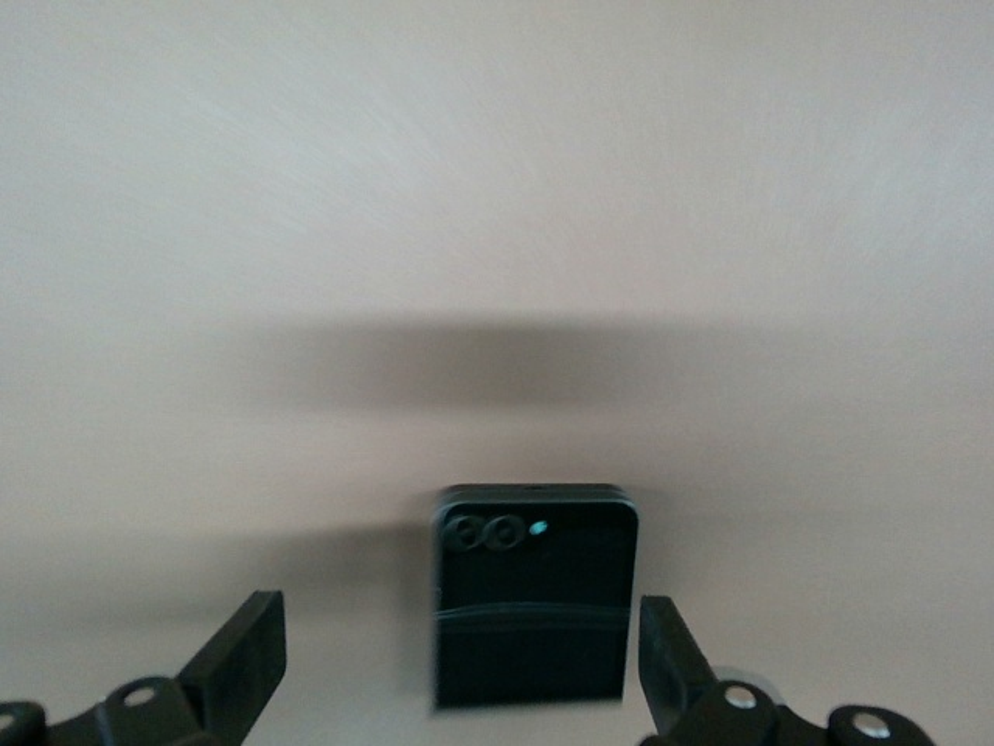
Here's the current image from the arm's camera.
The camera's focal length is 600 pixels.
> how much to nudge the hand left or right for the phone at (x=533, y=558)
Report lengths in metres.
right by 0.021 metres
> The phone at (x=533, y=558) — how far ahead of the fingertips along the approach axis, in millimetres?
43 millimetres
